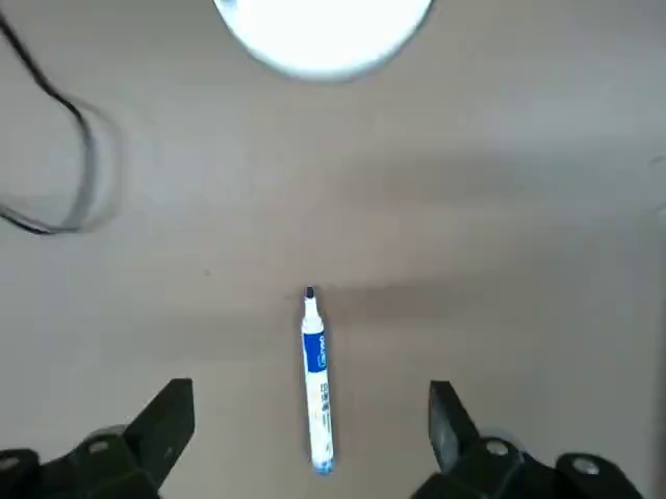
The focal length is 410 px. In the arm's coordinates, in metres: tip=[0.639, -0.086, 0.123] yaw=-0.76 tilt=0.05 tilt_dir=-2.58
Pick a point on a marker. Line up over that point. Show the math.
Marker: pixel (315, 364)
Where the gripper would land: (327, 298)
Gap right in the picture ≈ -0.007 m
Gap up in the picture ≈ -0.043 m
Picture right, in the arm's axes = (cos(yaw), sin(yaw)) = (cos(-0.76), sin(-0.76)) = (0.725, -0.689)
Picture up, in the arm's axes = (-sin(yaw), cos(yaw)) = (0.689, 0.725)
Move = gap right × picture right + gap up × picture up = -0.007 × (0.725, -0.689) + (-0.043) × (0.689, 0.725) = (-0.035, -0.026) m
New position = tip + move = (0.639, -0.086) + (-0.035, -0.026) = (0.604, -0.112) m
Length of the move = √((-0.035)² + (-0.026)²) = 0.044 m
Already lined up (within 0.02 m)? 0.044 ≥ 0.02, so no
